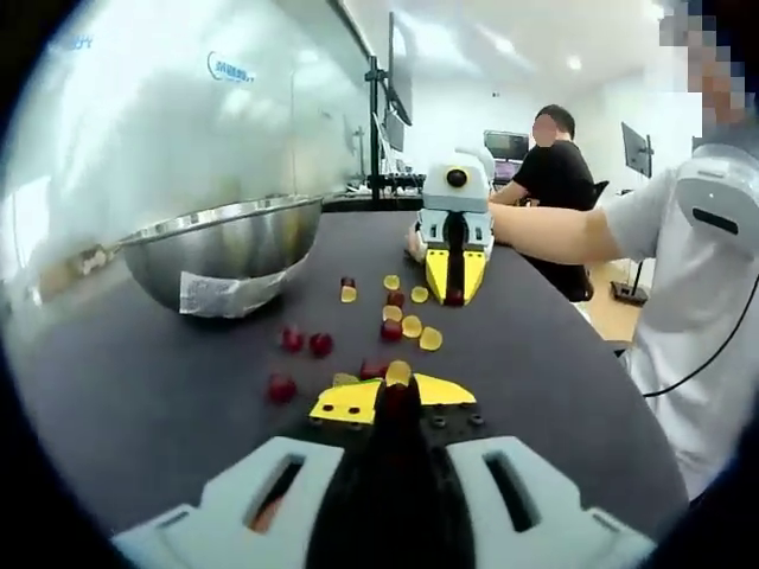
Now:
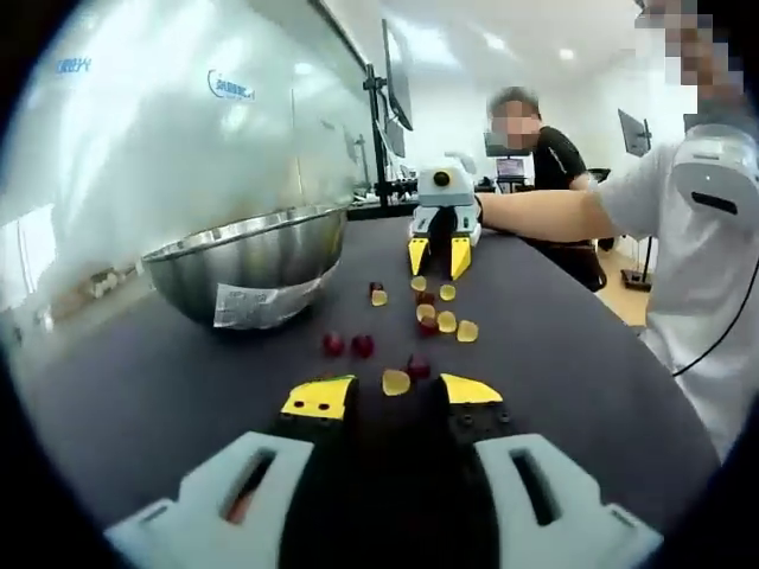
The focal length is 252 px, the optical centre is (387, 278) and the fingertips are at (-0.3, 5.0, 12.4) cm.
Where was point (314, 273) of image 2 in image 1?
[281, 265]
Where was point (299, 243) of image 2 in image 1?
[268, 234]
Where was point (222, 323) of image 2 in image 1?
[187, 309]
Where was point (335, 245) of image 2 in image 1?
[304, 238]
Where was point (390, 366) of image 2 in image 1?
[342, 369]
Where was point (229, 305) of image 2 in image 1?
[192, 293]
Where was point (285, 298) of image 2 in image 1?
[247, 289]
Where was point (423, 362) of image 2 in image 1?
[380, 366]
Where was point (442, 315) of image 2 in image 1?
[407, 319]
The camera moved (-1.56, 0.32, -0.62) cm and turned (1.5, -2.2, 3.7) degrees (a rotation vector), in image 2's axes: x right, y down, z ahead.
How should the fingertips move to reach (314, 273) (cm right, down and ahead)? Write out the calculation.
Match in image 1: (281, 265)
Lens distortion: too large to triangulate
Estimated depth ~ 17.8 cm
Right of the camera ~ -5.3 cm
Down from the camera ~ -0.4 cm
From the fingertips = (right, down, depth) - fingertips = (-5.3, -0.4, 17.8) - (-0.3, 5.0, 12.4) = (-5.0, -5.4, 5.4) cm
Between the fingers? no
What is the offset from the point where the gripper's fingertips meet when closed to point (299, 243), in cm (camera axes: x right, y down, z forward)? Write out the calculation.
Match in image 1: (268, 234)
Lens distortion: too large to triangulate
Estimated depth ~ 15.5 cm
Right of the camera ~ -5.7 cm
Down from the camera ~ -2.3 cm
From the fingertips = (right, down, depth) - fingertips = (-5.7, -2.3, 15.5) - (-0.3, 5.0, 12.4) = (-5.4, -7.3, 3.1) cm
Between the fingers? no
